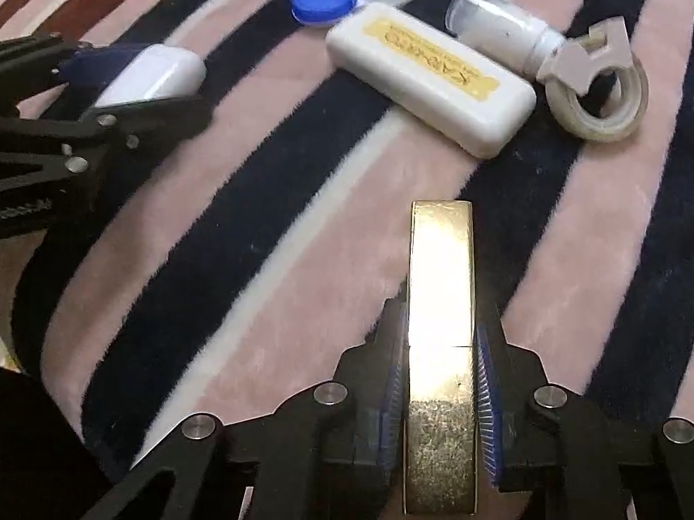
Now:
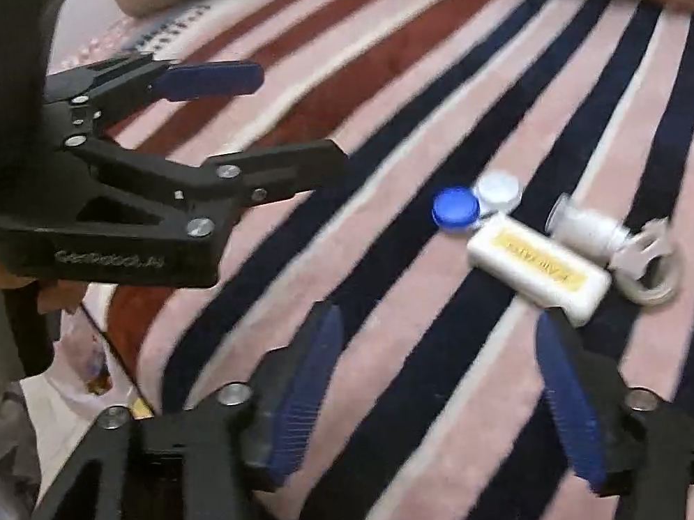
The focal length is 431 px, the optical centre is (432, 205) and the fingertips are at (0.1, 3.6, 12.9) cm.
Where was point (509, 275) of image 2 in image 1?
[384, 77]
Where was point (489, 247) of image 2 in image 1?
[359, 36]
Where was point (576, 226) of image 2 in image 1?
[489, 21]
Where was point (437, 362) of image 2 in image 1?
[261, 199]
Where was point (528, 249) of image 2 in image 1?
[414, 40]
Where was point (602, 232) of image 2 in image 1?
[528, 31]
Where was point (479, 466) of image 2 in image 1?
[306, 371]
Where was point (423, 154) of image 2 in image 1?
out of view
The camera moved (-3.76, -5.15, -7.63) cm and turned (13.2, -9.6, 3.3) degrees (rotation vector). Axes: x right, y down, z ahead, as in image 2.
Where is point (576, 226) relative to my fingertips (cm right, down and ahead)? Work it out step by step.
Match in image 1: (489, 21)
Lens distortion: too large to triangulate
Depth by eye ≈ 25.0 cm
Right of the camera ≈ 8.7 cm
Down from the camera ≈ 1.2 cm
Offset = (right, down, depth) − fingertips = (8.7, 1.2, 25.0) − (0.1, 3.6, 12.9) = (8.6, -2.4, 12.1) cm
Between the fingers? no
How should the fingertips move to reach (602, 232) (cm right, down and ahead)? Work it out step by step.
Match in image 1: (528, 31)
Lens distortion: too large to triangulate
Depth by eye ≈ 24.1 cm
Right of the camera ≈ 10.1 cm
Down from the camera ≈ 1.6 cm
Offset = (right, down, depth) − fingertips = (10.1, 1.6, 24.1) − (0.1, 3.6, 12.9) = (10.0, -2.0, 11.2) cm
Between the fingers? no
